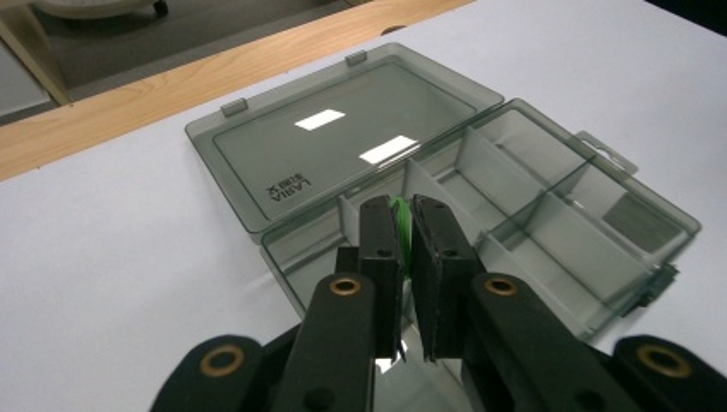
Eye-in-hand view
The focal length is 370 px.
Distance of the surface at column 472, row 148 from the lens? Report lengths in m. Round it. roughly 0.24 m
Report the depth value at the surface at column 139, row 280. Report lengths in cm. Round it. roughly 22 cm
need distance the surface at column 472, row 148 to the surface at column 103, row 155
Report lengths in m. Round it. roughly 0.27 m
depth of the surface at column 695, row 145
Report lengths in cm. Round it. roughly 29 cm
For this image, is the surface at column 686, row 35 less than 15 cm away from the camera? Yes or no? no
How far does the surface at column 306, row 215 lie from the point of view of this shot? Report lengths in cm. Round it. roughly 20 cm
